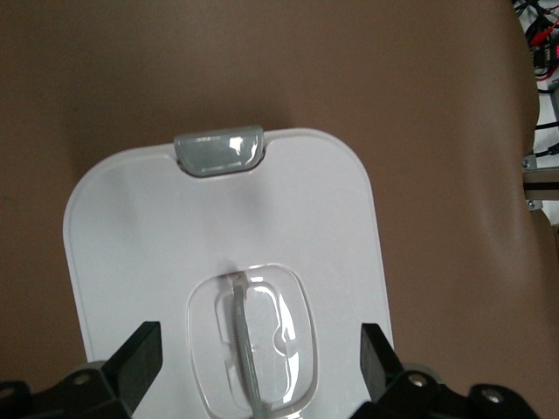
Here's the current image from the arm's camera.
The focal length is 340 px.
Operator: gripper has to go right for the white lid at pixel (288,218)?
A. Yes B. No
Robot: A
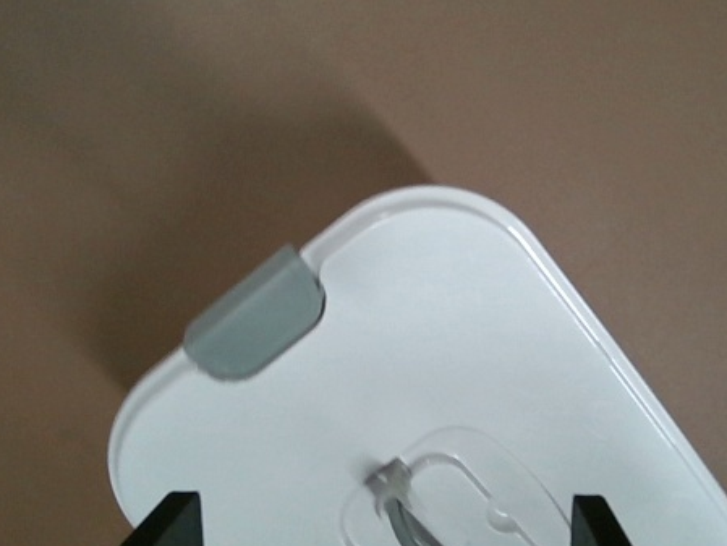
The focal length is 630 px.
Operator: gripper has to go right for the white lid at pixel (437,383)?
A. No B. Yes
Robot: B
